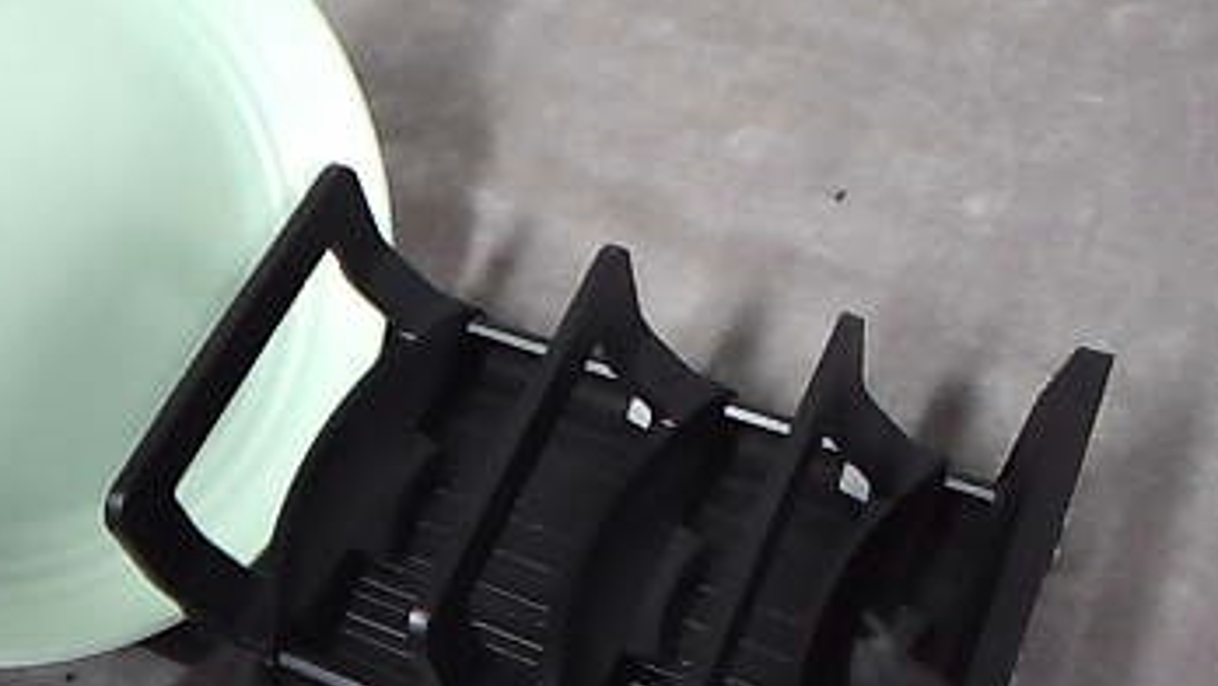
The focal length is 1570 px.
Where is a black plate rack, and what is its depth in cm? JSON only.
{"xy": [558, 572], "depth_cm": 38.4}
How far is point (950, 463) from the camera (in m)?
0.380
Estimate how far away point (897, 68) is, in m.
0.481
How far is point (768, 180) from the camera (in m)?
0.463
